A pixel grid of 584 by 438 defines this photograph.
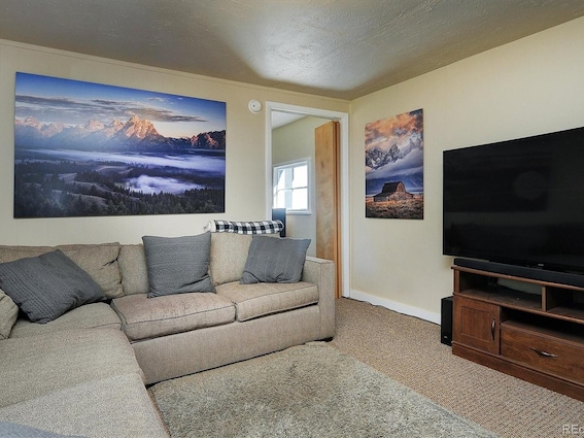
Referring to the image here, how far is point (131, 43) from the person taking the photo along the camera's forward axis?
2.84 meters

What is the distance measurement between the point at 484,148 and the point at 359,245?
1.99m

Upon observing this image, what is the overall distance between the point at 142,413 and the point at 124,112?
2756 mm

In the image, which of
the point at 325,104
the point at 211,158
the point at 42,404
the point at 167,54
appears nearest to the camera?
the point at 42,404

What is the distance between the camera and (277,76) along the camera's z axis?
357cm

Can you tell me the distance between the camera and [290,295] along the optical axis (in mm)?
2786

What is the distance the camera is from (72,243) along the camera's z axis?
9.96ft

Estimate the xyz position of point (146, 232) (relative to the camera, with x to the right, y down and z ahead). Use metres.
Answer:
(-1.34, 0.12, 3.34)

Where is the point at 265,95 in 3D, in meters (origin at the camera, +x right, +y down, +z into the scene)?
(-0.29, -1.34, 3.92)

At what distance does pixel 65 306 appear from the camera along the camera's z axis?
2.20m

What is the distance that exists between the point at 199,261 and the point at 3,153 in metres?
1.70

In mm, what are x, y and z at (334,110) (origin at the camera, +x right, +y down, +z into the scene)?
(514, -1310, 4345)

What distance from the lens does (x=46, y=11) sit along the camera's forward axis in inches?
93.1

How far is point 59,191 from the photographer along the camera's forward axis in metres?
2.97

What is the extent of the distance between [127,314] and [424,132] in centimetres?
301

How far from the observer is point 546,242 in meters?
2.29

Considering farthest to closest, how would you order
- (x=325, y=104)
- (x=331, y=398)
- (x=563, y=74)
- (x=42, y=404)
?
(x=325, y=104), (x=563, y=74), (x=331, y=398), (x=42, y=404)

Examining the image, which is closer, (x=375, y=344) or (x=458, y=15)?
(x=458, y=15)

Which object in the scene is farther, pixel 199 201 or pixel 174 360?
pixel 199 201

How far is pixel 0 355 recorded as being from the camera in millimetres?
1598

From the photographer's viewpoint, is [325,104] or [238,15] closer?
[238,15]

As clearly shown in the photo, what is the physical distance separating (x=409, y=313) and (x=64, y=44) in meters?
3.88

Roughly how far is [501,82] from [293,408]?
2.85 metres
